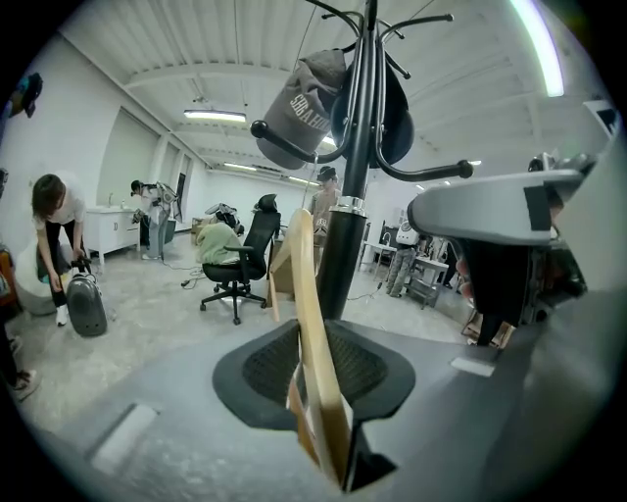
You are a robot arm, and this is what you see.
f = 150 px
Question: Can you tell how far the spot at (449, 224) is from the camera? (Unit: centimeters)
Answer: Close to 6.2 cm.

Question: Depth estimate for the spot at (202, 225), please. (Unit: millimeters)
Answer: Somewhere near 3273 mm.

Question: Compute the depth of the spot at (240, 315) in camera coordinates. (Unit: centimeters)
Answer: It's 129.3 cm away.

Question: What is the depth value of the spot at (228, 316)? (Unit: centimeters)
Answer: Estimated at 123.1 cm.

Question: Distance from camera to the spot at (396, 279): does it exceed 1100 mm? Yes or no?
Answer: yes

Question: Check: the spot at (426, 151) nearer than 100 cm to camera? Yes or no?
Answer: no

